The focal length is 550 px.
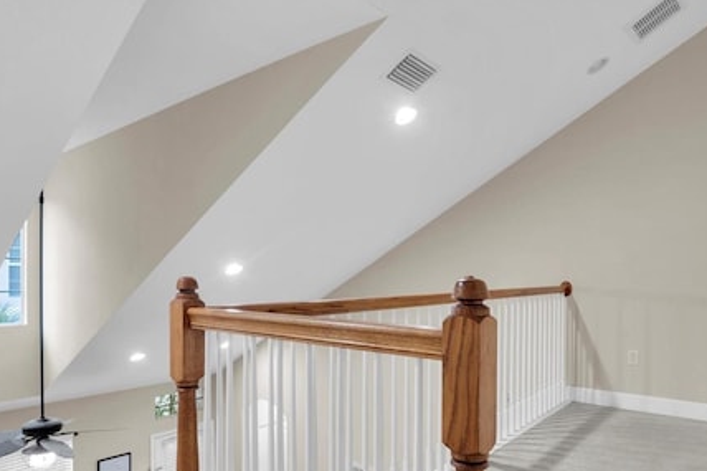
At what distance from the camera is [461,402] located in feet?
3.47

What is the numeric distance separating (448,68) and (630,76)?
1803 millimetres

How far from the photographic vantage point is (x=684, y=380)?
154 inches

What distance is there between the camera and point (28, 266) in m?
5.72

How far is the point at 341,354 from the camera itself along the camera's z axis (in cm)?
140

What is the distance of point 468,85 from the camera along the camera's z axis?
3.60 meters

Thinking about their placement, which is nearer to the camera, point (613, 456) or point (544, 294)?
point (613, 456)

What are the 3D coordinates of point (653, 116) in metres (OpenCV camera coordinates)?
(2.26, -0.89, 4.21)

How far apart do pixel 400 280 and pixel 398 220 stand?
2.69 ft

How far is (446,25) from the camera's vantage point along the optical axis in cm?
304

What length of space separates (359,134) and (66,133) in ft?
5.46

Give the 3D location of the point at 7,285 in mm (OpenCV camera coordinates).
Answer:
(-3524, 516, 5681)

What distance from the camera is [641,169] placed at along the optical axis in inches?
166

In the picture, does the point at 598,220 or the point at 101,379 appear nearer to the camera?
the point at 598,220

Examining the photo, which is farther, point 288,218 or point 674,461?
point 288,218

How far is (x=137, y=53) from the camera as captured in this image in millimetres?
3016

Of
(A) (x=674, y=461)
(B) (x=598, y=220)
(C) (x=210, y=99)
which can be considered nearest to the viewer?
(A) (x=674, y=461)

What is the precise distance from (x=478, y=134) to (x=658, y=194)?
1411mm

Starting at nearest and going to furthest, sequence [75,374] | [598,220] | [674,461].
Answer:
[674,461] → [598,220] → [75,374]

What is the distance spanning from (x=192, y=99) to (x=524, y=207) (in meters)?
2.77

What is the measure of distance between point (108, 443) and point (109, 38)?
5.32m

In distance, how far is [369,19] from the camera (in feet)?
9.41

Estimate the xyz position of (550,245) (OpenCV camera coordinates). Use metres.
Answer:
(1.63, 0.09, 4.54)
